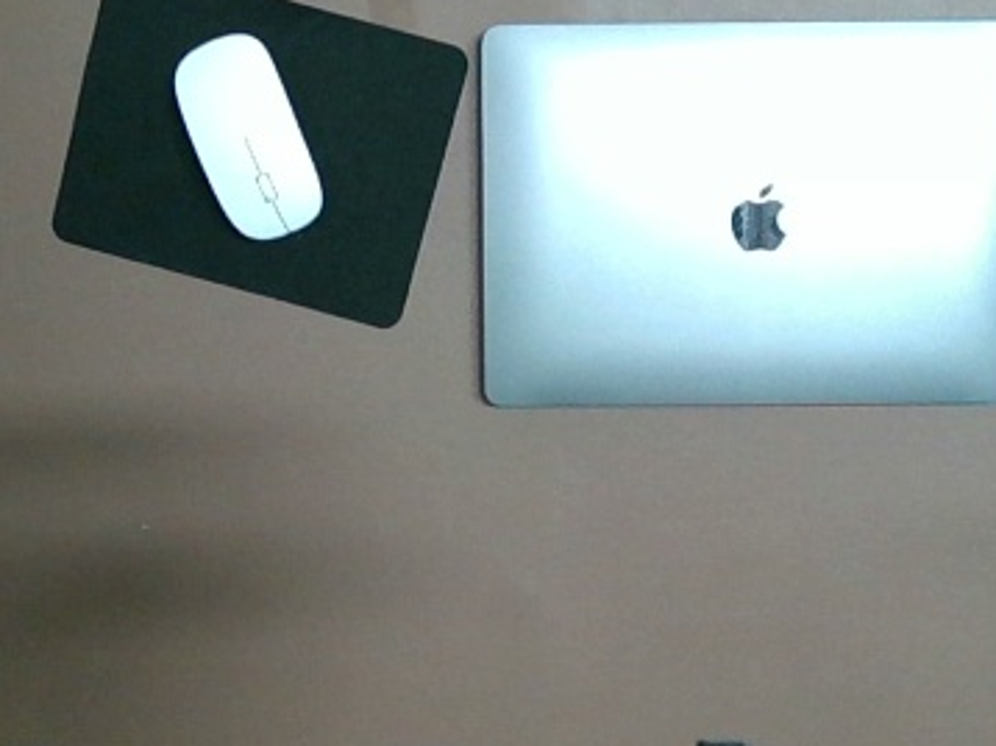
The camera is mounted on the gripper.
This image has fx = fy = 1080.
How much jaw opening does the white mouse require?
57 millimetres.
longest dimension the white mouse
110 millimetres.
Based on this photo, what's the distance between the white mouse at (x=240, y=121) and the laptop at (x=741, y=210)?
278 millimetres.
Camera-to-laptop range?
597 millimetres.
